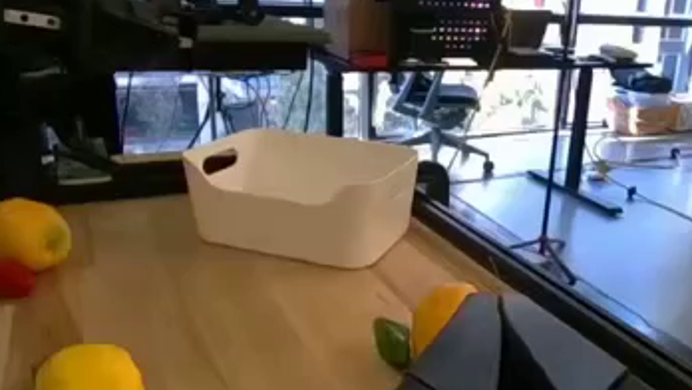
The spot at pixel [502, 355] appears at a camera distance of 0.079 metres.
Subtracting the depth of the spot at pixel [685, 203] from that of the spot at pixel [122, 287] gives -2.832 metres.
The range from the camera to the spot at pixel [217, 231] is 0.610 metres.
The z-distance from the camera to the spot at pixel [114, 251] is 0.605 metres.
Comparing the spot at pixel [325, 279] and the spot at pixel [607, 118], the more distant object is the spot at pixel [607, 118].
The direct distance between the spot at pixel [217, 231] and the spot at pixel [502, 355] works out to 0.547 metres.
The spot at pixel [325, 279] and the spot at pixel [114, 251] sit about 0.196 metres from each other.
